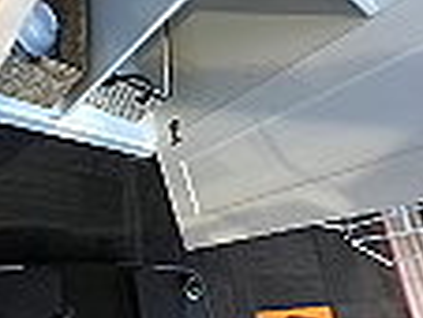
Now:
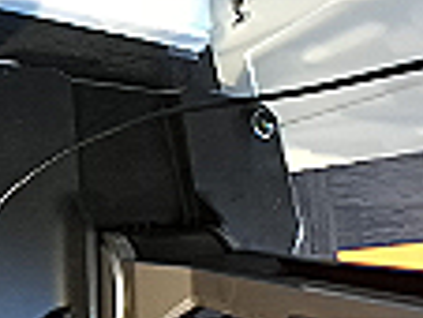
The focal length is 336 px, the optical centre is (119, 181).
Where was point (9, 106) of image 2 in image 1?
[18, 304]
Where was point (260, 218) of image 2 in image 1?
out of view
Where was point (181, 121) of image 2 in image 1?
[135, 293]
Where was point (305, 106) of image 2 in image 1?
hidden
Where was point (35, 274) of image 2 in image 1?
out of view
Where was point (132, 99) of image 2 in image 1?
[100, 275]
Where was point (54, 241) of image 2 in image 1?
out of view
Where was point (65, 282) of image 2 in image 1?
out of view
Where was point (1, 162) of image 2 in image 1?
out of view
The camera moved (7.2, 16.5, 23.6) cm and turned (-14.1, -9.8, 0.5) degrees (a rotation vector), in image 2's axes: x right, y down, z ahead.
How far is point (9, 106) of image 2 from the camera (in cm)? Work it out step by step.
Match in image 1: (18, 304)
Lens distortion: small
With the camera's turn undone = (18, 304) rotated by (14.1, 9.8, -0.5) degrees = (83, 214)
Disparity in y = 214 − 106 = 108 px
Pixels from centre = 214 − 181 = 33 px
Depth = (focal length × move down − pixels from centre × move ahead) ÷ disparity = (336 × 16.5 − 33 × 23.6) ÷ 108 = (5544 − 778.8) ÷ 108 = 4765.2 ÷ 108 = 44.1 cm
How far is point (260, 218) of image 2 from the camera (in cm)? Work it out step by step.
Match in image 1: out of view, so can't triangulate
Depth ≈ 57.5 cm
